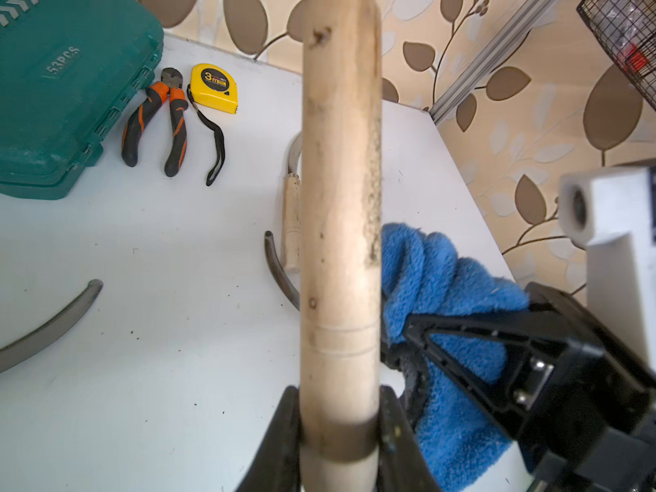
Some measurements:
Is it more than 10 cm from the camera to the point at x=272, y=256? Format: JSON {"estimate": true}
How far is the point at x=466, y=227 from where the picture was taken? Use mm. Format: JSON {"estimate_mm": 573}
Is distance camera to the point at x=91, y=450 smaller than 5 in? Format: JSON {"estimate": false}
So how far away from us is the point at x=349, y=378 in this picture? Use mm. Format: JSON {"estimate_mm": 68}
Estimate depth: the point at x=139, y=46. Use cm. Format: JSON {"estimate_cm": 30.2}
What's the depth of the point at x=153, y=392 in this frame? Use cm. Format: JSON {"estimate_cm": 23.2}
